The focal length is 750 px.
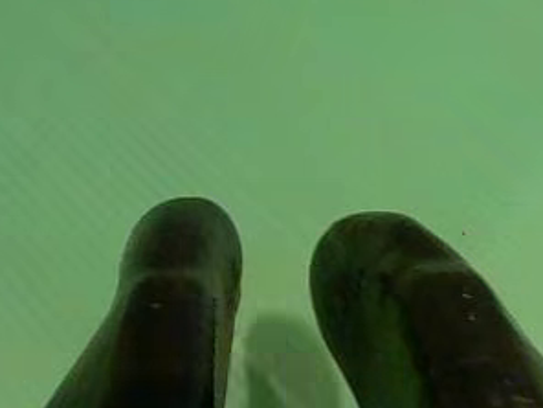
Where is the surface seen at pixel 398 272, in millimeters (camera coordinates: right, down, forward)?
(14, 8, 82)

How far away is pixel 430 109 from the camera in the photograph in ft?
0.590

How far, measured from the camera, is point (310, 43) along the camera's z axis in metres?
0.192

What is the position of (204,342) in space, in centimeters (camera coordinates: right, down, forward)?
(-0.6, 1.3, 6.9)

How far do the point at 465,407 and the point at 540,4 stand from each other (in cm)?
18.0

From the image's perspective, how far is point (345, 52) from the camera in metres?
0.191

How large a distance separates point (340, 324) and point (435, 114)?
9.0 cm

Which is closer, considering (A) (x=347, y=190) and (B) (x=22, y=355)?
(B) (x=22, y=355)

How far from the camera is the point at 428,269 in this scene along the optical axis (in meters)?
0.080

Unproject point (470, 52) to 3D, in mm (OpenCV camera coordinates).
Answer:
(52, -40, 197)

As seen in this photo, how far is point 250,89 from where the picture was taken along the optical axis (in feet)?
0.583

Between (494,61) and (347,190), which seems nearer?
(347,190)

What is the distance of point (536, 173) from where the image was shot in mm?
168

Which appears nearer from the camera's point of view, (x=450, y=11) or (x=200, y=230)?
(x=200, y=230)

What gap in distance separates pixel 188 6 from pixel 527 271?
0.110 meters

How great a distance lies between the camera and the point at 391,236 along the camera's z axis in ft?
0.298

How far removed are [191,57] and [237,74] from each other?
0.013m

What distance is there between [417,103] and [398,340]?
0.114 metres

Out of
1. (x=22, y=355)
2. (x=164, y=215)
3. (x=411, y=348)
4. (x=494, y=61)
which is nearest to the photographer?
(x=411, y=348)

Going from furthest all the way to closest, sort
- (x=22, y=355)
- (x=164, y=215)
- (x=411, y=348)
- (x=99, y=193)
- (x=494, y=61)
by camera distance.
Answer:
(x=494, y=61) → (x=99, y=193) → (x=22, y=355) → (x=164, y=215) → (x=411, y=348)

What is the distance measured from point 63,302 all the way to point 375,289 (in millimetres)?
71

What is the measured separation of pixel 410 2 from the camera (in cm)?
20.9

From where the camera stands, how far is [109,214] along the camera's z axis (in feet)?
0.488
